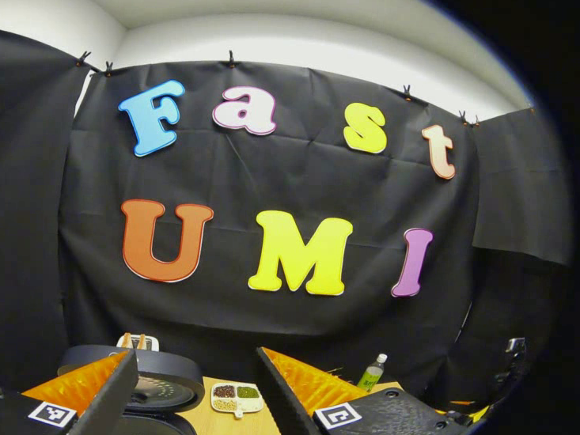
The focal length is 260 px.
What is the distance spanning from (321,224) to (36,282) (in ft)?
3.234

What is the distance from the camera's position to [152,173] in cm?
73.2

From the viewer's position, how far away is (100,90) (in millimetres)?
681

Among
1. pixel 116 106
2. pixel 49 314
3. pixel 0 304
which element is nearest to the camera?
pixel 0 304

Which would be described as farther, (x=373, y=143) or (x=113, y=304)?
(x=373, y=143)

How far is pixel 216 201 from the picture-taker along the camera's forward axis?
2.531ft

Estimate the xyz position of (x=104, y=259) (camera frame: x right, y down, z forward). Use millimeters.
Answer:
(-601, 151, 657)

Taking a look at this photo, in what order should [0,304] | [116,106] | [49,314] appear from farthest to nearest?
[116,106] > [49,314] > [0,304]

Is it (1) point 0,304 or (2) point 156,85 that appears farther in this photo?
(2) point 156,85

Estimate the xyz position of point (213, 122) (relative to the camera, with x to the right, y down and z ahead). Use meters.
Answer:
(-0.233, -0.374, 0.777)

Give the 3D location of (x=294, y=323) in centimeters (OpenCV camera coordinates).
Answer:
(3.6, 39.8, 79.3)

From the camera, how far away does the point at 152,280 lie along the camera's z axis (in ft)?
2.290

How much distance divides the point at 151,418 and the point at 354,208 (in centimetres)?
86.3

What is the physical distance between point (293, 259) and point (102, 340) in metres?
0.782

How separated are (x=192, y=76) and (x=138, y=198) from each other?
568mm

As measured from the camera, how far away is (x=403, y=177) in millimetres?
896

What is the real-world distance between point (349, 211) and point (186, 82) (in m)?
0.778

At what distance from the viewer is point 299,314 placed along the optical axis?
802mm

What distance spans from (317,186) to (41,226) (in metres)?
0.932

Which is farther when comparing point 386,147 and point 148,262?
point 386,147

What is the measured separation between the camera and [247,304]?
76.9 cm

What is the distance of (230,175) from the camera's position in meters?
0.787

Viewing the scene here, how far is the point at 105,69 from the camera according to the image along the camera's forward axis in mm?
690
